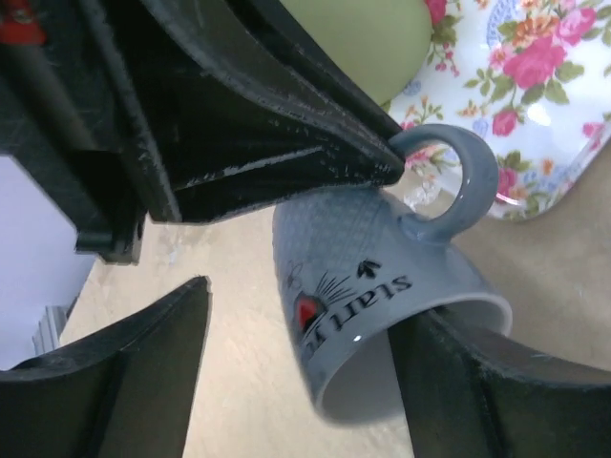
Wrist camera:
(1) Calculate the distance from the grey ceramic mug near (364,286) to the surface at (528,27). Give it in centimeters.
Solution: 17.6
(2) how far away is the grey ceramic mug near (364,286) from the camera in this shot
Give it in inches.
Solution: 4.6
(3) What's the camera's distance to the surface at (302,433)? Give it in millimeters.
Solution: 251
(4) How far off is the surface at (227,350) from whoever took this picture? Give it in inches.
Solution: 12.4
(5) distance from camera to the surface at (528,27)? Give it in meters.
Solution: 0.207
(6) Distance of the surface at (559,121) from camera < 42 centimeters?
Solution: Yes.
